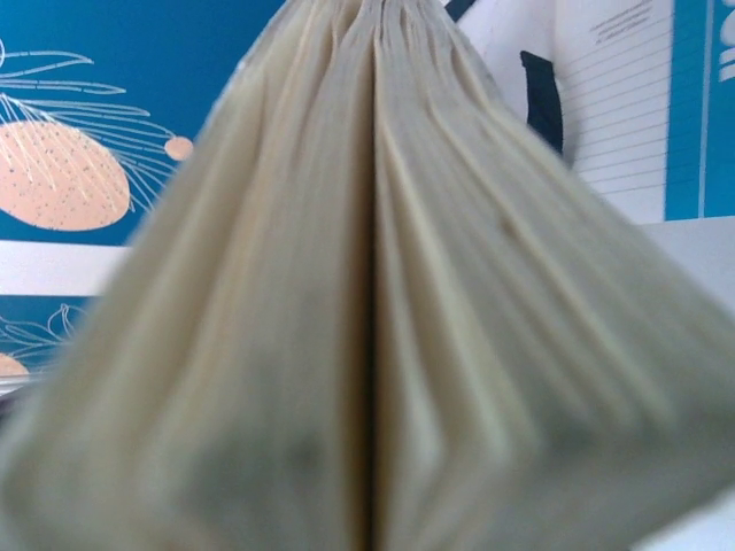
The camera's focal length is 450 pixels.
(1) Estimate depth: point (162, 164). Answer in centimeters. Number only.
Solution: 56.7
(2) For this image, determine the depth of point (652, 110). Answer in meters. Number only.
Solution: 0.240
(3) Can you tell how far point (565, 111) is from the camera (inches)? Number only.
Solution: 11.6
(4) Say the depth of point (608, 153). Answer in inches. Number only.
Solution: 10.4
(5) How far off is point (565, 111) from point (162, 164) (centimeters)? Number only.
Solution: 47.5
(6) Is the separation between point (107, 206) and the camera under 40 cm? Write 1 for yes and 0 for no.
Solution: 0
